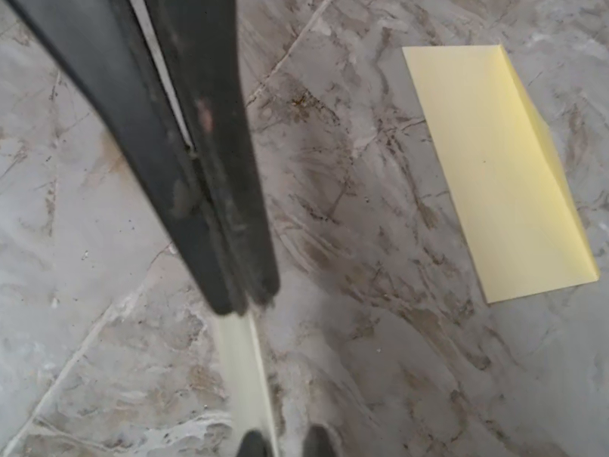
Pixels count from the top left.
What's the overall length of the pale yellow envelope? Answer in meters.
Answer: 0.218m end to end.
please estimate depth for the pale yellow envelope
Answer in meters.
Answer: 0.440m, roughly.
